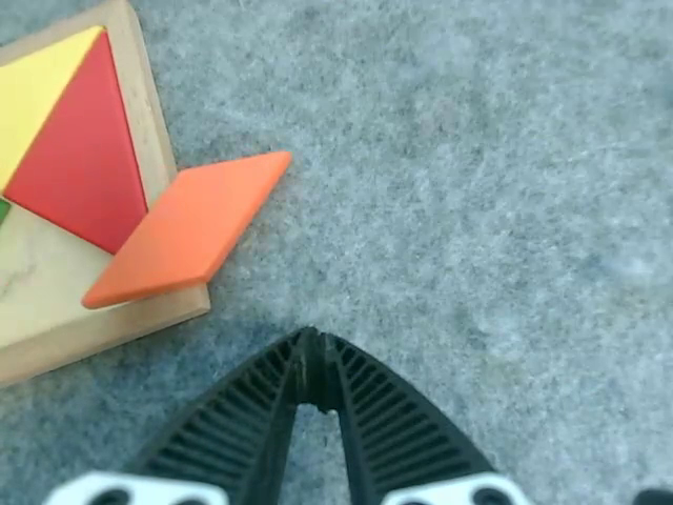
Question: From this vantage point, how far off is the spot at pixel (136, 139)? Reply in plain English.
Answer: Looks like 6.2 inches.

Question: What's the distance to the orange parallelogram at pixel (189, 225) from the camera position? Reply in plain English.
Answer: 5.6 inches or so.

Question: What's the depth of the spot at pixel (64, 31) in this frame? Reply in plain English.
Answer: I'd estimate 6.8 inches.

